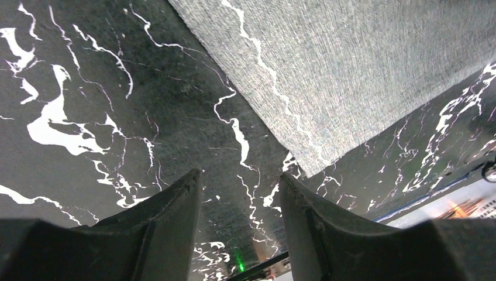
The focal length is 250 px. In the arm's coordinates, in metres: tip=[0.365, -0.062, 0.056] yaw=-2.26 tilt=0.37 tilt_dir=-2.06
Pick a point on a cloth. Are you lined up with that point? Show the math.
Cloth: pixel (333, 64)
Where the gripper would land: (220, 130)
Offset right in the picture ≈ 0.080 m
Offset up in the picture ≈ 0.036 m
Picture right, in the arm's axes = (cos(yaw), sin(yaw)) = (cos(-2.26), sin(-2.26)) = (-0.636, -0.772)
Picture up, in the arm's axes = (-sin(yaw), cos(yaw)) = (0.772, -0.636)
Move = offset right × picture right + offset up × picture up = 0.080 × (-0.636, -0.772) + 0.036 × (0.772, -0.636) = (-0.023, -0.085) m
New position = tip + move = (0.365, -0.062) + (-0.023, -0.085) = (0.342, -0.147) m
Distance to move = √((-0.023)² + (-0.085)²) = 0.088 m
Lined up (within 0.02 m)? 0.088 ≥ 0.02, so no
